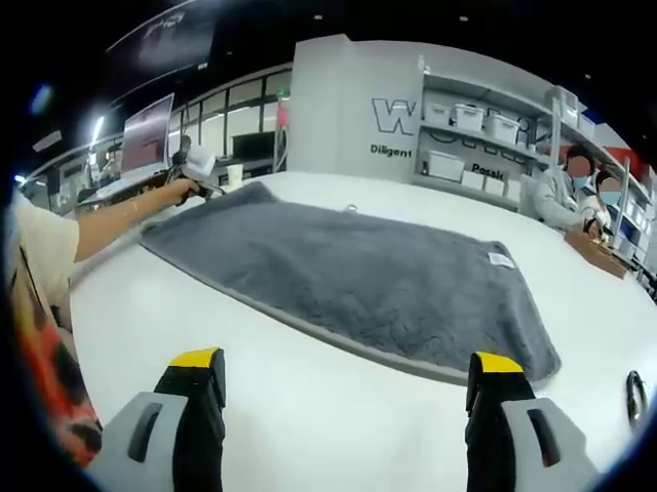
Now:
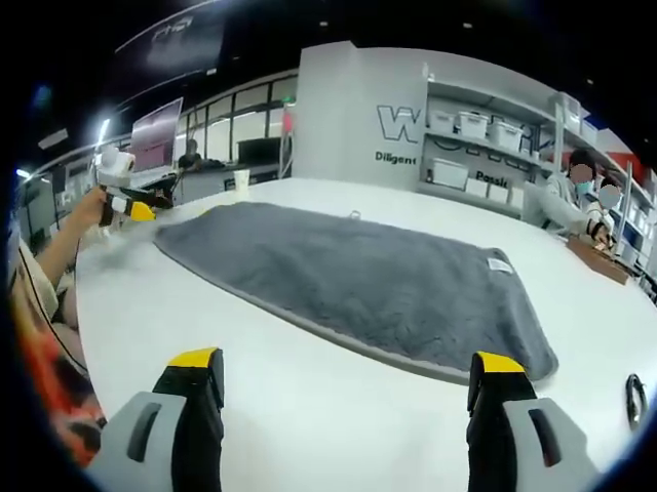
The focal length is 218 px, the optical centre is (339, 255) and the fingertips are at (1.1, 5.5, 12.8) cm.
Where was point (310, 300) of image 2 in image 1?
[302, 298]
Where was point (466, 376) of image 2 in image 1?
[464, 376]
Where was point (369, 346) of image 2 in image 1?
[364, 346]
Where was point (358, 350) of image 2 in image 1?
[352, 349]
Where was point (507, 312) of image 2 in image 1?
[508, 309]
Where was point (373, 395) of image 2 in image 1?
[368, 397]
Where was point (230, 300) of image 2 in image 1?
[220, 299]
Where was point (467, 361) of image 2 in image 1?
[466, 360]
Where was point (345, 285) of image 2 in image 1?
[340, 282]
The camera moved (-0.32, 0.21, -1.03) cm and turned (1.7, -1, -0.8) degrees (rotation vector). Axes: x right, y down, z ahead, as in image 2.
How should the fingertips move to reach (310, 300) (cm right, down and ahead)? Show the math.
In image 1: (302, 298)
Lens distortion: small
With the camera's turn undone = (302, 298) rotated by (-1.7, 1, 0.8) degrees = (305, 304)
Parallax in x = 305 − 310 = -5 px, too small to triangulate
Depth by eye ≈ 22.5 cm
Right of the camera ≈ -3.2 cm
Down from the camera ≈ 4.8 cm
From the fingertips = (right, down, depth) − fingertips = (-3.2, 4.8, 22.5) − (1.1, 5.5, 12.8) = (-4.3, -0.7, 9.7) cm
Between the fingers? no
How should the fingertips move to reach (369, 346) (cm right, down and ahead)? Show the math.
In image 1: (364, 346)
Lens distortion: small
With the camera's turn undone = (364, 346) rotated by (-1.7, 1, 0.8) degrees = (367, 354)
Parallax in y = 354 − 346 = 8 px, too small to triangulate
Depth by eye ≈ 17.3 cm
Right of the camera ≈ 2.5 cm
Down from the camera ≈ 7.8 cm
From the fingertips = (right, down, depth) − fingertips = (2.5, 7.8, 17.3) − (1.1, 5.5, 12.8) = (1.4, 2.3, 4.5) cm
Between the fingers? no
